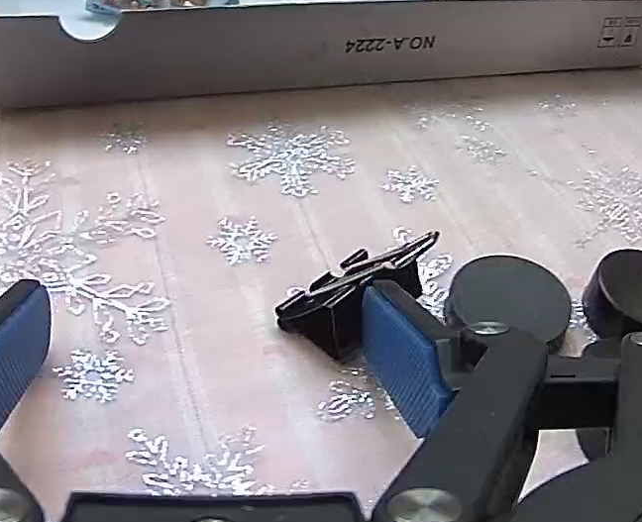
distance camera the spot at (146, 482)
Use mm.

144 mm

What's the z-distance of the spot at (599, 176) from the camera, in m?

0.252 m

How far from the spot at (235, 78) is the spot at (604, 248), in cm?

14.0 cm

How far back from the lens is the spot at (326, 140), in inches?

9.8 in

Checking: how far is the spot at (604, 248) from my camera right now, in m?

0.221 m

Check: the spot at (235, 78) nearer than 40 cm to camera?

Yes

